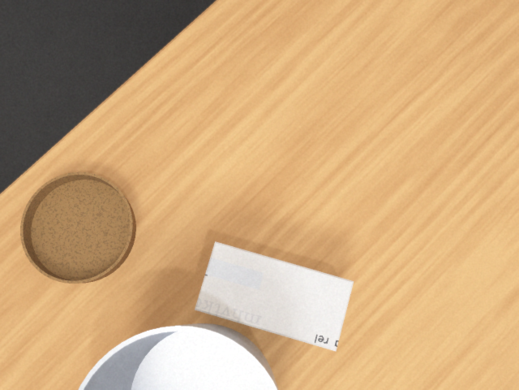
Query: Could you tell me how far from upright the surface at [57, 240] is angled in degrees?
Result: 90°
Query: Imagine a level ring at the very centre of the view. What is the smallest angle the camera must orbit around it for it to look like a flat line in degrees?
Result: 79°
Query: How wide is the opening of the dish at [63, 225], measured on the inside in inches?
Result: 2 inches
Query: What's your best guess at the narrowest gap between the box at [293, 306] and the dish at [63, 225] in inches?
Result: 2 inches
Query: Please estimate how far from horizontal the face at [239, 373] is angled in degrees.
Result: 0°
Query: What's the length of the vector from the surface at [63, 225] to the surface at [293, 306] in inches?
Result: 6 inches
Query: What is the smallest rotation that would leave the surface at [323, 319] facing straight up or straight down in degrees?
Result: 0°
